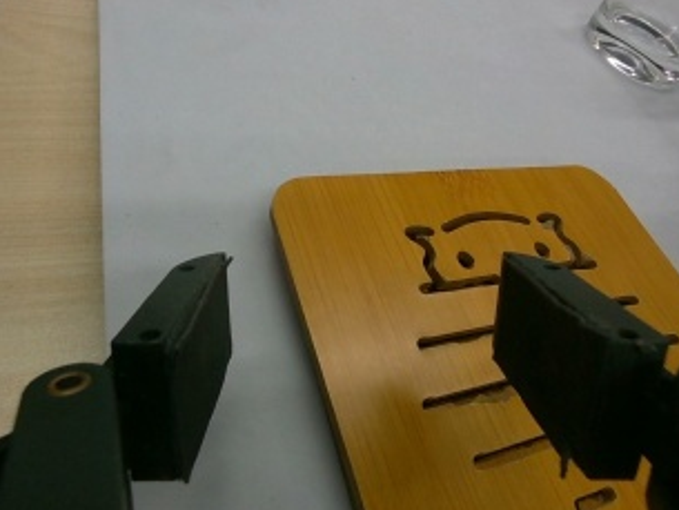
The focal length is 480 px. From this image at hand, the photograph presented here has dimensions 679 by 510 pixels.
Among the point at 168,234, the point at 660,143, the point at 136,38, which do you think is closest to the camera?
the point at 168,234

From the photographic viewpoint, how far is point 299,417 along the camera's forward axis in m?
0.118

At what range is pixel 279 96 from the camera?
18.5 centimetres

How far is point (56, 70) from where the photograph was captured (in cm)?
18.4

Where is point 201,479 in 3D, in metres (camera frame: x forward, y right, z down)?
(0.104, -0.030, 0.049)

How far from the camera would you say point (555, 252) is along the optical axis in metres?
0.163

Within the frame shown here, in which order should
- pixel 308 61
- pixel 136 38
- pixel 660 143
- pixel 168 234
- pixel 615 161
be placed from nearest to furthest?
pixel 168 234 → pixel 136 38 → pixel 308 61 → pixel 615 161 → pixel 660 143

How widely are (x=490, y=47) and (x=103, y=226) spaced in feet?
0.705

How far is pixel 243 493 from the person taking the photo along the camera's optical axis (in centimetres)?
10.5

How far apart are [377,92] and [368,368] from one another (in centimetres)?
12.9

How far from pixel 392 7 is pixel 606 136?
12.5 centimetres

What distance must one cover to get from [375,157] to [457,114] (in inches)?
2.16

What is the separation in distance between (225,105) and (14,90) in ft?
0.261

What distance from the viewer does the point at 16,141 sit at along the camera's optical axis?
162 millimetres

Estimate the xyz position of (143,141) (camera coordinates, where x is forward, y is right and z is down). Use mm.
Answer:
(154, -64, -37)

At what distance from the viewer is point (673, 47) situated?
0.871 ft

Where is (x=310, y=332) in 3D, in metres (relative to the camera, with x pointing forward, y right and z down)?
(0.121, -0.007, 0.019)

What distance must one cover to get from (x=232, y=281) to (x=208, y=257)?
0.135 feet

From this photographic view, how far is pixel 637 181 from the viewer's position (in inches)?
8.84

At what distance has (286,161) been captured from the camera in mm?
167

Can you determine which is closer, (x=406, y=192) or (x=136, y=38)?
(x=406, y=192)

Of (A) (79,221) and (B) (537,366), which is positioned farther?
(A) (79,221)

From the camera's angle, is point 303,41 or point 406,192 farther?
point 303,41
